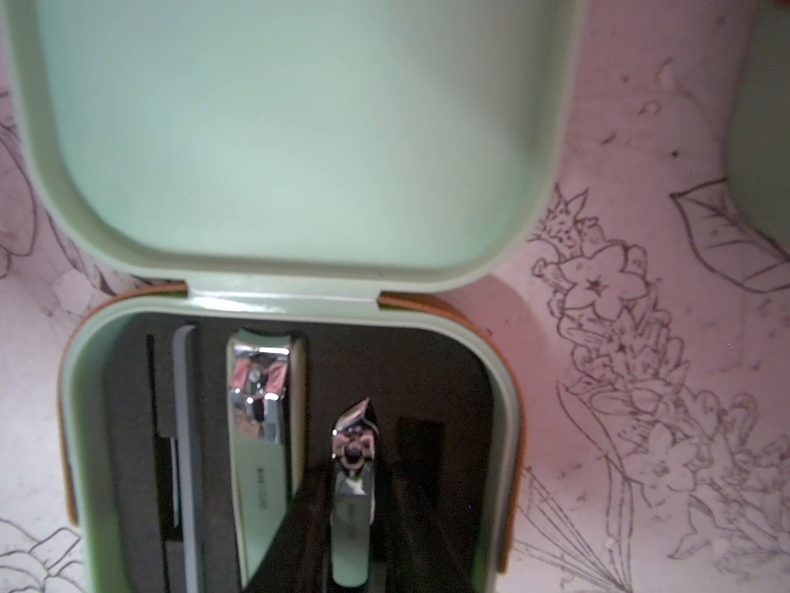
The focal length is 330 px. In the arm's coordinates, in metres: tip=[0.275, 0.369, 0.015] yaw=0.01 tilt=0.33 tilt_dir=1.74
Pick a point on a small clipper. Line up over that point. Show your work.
Small clipper: at (264, 359)
Going straight down, the gripper lands at: (360, 479)
Gap right in the picture ≈ -0.024 m
Gap up in the picture ≈ 0.036 m
Picture right, in the arm's axes = (cos(yaw), sin(yaw)) = (cos(0.01), sin(0.01)) = (1.000, 0.010)
Picture up, in the arm's axes = (-sin(yaw), cos(yaw)) = (-0.010, 1.000)
Move = gap right × picture right + gap up × picture up = -0.024 × (1.000, 0.010) + 0.036 × (-0.010, 1.000) = (-0.024, 0.036) m
New position = tip + move = (0.275, 0.369) + (-0.024, 0.036) = (0.251, 0.405) m
Length of the move = √((-0.024)² + 0.036²) = 0.043 m
Already lined up (within 0.02 m)? 0.043 ≥ 0.02, so no
